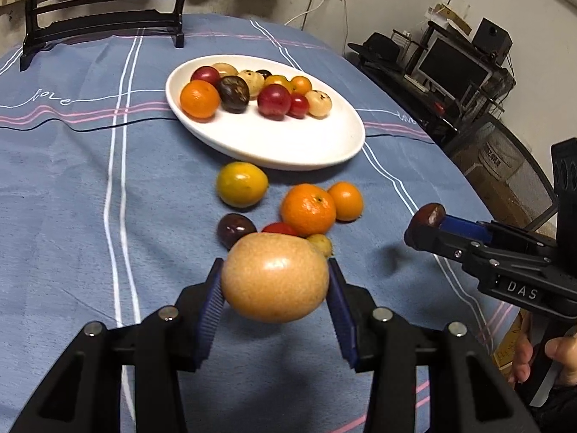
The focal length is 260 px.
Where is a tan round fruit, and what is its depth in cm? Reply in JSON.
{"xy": [275, 278], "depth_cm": 9.4}
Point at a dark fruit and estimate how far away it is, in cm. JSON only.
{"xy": [427, 216], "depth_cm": 17.0}
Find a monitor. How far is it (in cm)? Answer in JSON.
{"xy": [453, 67], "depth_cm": 110.1}
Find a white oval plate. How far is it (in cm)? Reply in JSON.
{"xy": [275, 140], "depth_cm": 29.4}
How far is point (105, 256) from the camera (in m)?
0.156
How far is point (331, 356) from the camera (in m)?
0.155
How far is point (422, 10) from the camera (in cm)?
115.0
